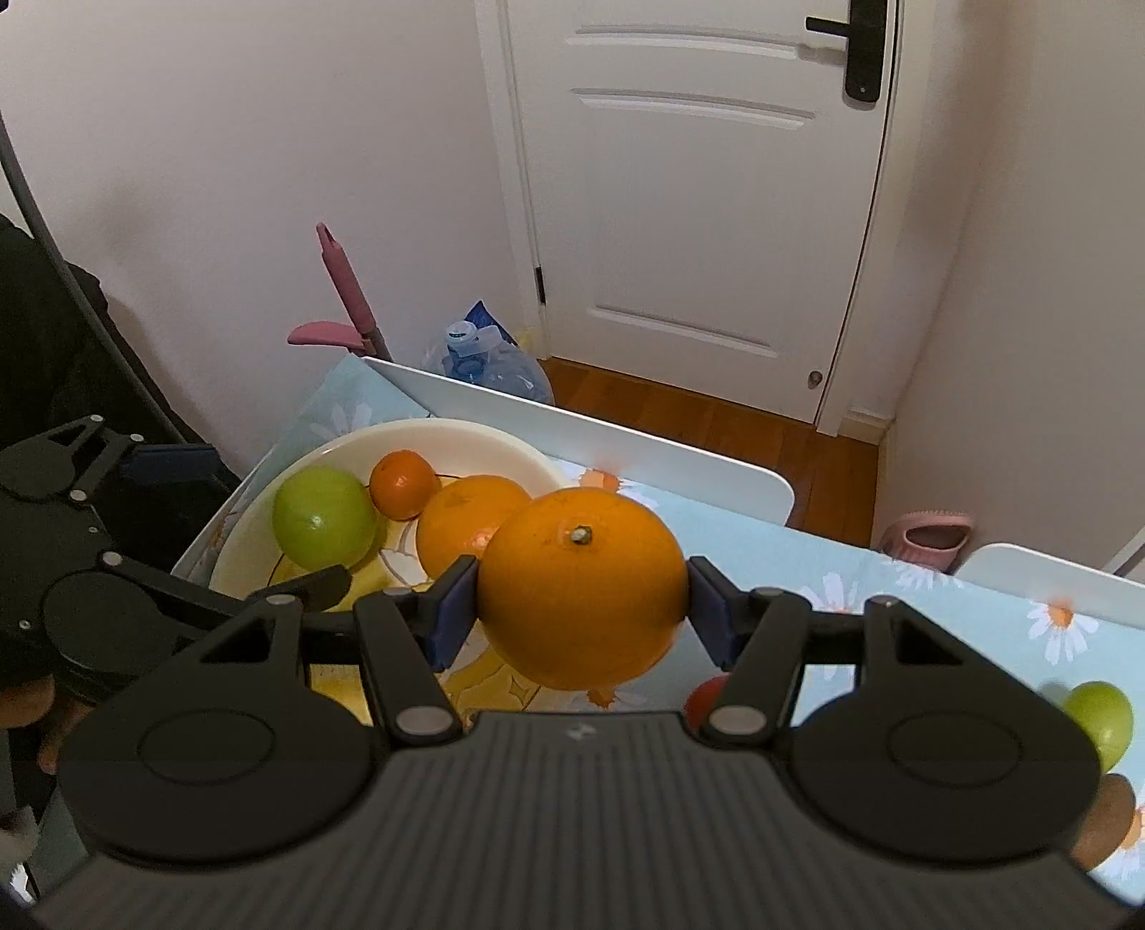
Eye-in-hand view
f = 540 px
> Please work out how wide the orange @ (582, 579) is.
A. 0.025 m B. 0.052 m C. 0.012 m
B
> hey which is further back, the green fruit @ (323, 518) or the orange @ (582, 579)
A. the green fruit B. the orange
A
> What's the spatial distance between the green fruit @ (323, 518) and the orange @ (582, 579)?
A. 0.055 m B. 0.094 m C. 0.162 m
C
